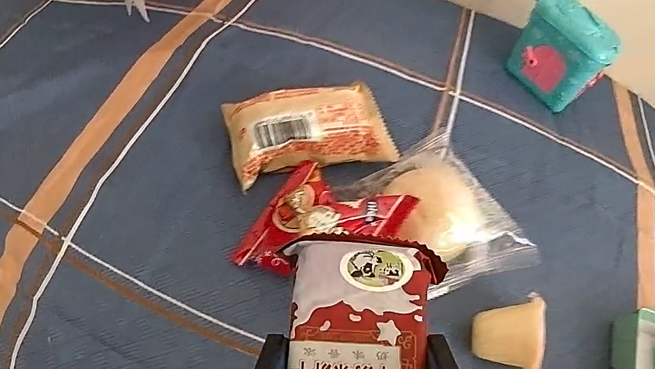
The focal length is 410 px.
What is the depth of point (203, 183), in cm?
23.7
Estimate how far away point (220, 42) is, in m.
0.290
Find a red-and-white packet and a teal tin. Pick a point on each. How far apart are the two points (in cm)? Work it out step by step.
Red-and-white packet: pixel (359, 329), depth ≈ 10.9 cm
Teal tin: pixel (564, 50), depth ≈ 28.3 cm
Difference in the image plane ≈ 25.2 cm
Depth difference = 28.3 - 10.9 = 17.4 cm
Total distance = √(difference in the image plane² + depth difference²) = √(25.2² + 17.4²) = 30.6 cm
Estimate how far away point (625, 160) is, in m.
0.325
